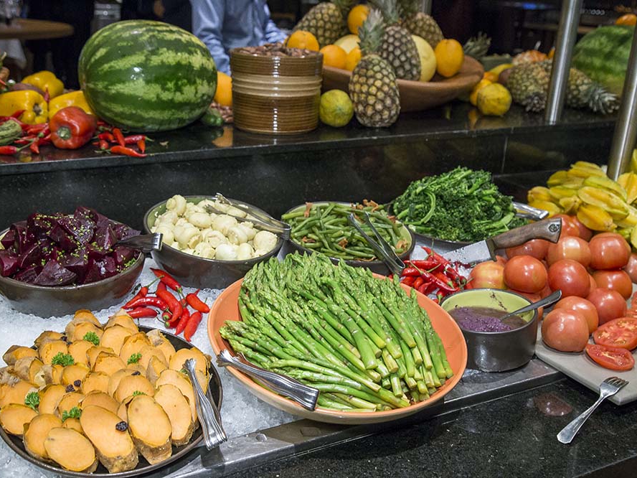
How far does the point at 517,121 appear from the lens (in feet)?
11.2

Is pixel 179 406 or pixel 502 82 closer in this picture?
pixel 179 406

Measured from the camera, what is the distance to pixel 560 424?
5.51ft

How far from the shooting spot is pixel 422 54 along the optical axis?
332cm

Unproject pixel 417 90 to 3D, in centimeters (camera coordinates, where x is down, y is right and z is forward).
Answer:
(-80, 53, 322)

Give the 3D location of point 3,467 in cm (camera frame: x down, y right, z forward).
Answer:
(53, -73, 137)

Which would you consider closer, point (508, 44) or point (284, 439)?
point (284, 439)

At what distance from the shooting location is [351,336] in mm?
1592

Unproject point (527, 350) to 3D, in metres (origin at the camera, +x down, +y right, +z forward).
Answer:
(0.34, 0.64, 1.82)

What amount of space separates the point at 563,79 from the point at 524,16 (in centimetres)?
506

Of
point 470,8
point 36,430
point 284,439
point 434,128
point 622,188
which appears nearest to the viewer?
point 36,430

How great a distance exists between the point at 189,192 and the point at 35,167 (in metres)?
0.64

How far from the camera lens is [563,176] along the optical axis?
119 inches

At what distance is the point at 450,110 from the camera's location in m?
3.64

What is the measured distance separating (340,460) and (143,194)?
155cm

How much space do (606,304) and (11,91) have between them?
8.62ft

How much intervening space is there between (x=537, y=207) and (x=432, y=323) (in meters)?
1.35

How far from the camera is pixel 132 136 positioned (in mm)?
2603

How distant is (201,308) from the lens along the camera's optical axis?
2.08 metres

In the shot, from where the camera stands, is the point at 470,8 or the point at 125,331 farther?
the point at 470,8

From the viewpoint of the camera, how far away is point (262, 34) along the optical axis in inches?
202

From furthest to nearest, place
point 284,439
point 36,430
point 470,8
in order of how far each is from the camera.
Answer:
point 470,8 → point 284,439 → point 36,430

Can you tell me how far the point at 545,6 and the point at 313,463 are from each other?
7.81 metres
